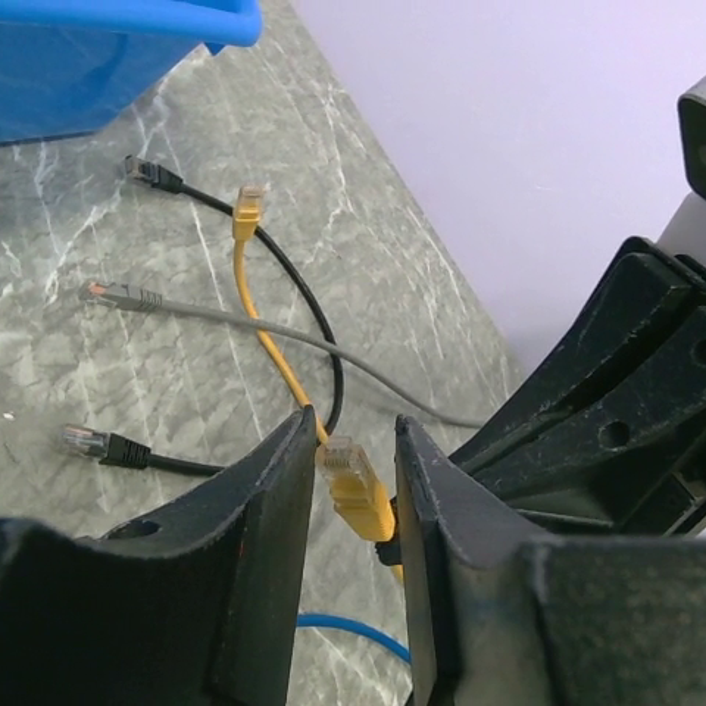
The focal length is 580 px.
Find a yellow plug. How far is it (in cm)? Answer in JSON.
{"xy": [358, 493], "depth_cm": 15.4}
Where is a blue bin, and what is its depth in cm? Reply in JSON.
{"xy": [2, 69], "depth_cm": 23.6}
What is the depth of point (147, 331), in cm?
32.7
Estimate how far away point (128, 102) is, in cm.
34.3
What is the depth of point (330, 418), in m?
0.414
